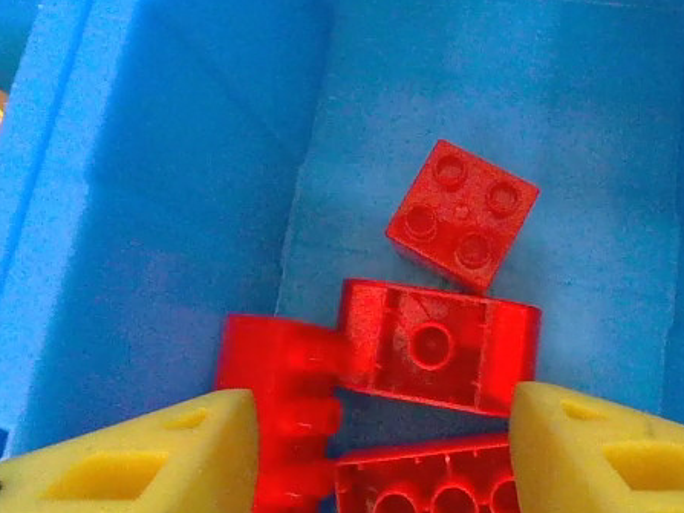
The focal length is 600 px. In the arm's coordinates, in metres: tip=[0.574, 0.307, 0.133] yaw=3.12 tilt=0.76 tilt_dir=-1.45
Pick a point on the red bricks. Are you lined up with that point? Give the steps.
Red bricks: at (438, 343)
Spot straight below the gripper: (419, 401)
Gap right in the picture ≈ 0.006 m
Gap up in the picture ≈ 0.015 m
Picture right, in the arm's axes = (cos(yaw), sin(yaw)) = (cos(3.12), sin(3.12)) = (-1.000, 0.022)
Picture up, in the arm's axes = (-sin(yaw), cos(yaw)) = (-0.022, -1.000)
Move = gap right × picture right + gap up × picture up = 0.006 × (-1.000, 0.022) + 0.015 × (-0.022, -1.000) = (-0.006, -0.015) m
New position = tip + move = (0.574, 0.307) + (-0.006, -0.015) = (0.568, 0.292) m
Length of the move = √((-0.006)² + (-0.015)²) = 0.016 m
Lined up (within 0.02 m)? 0.016 < 0.02, so yes
